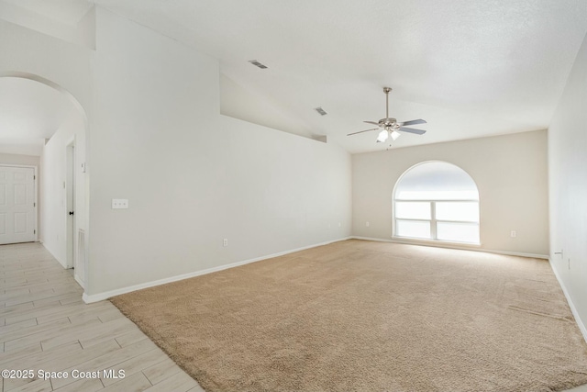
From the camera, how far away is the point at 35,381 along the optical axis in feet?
5.59

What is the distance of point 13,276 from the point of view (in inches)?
156

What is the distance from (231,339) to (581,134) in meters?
3.71

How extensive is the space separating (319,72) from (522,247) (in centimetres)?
544

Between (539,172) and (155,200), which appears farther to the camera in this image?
(539,172)

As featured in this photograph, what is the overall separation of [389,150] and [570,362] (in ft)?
19.1

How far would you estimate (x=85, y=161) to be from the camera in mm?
3191

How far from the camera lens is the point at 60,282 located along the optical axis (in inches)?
146

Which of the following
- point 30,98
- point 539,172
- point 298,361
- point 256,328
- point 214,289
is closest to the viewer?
point 298,361

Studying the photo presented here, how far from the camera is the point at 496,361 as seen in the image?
6.19 ft

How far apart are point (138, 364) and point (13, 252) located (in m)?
6.36

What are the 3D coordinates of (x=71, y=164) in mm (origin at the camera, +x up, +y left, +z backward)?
(546, 3878, -4480)

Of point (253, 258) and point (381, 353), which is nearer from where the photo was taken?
point (381, 353)

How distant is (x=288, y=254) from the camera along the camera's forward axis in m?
5.49

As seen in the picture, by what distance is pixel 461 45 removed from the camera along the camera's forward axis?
287 centimetres

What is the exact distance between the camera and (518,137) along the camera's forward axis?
5348 mm

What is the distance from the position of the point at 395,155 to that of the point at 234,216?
4.78m

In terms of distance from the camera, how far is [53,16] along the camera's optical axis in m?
3.27

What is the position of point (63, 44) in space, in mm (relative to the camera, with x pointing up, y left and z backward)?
(1702, 2584, -2879)

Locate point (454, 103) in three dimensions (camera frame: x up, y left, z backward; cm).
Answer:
(160, -278, -442)

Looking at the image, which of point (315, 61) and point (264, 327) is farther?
point (315, 61)

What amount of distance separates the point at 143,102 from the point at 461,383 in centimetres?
440

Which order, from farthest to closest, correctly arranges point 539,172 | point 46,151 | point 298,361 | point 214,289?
point 46,151, point 539,172, point 214,289, point 298,361
